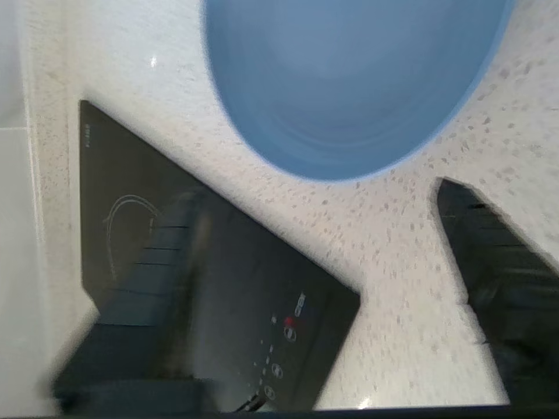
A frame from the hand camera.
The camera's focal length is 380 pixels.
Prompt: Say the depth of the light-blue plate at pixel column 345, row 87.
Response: 21.2 cm

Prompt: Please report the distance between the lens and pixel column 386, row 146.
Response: 19.6 cm

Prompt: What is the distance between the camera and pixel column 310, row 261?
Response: 26.0 cm

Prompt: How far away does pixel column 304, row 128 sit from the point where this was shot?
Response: 23.8 cm

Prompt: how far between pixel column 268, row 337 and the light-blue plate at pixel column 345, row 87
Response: 20.0 cm

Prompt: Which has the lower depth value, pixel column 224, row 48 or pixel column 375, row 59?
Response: pixel column 375, row 59

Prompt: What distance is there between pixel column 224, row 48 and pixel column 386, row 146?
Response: 13.4 cm

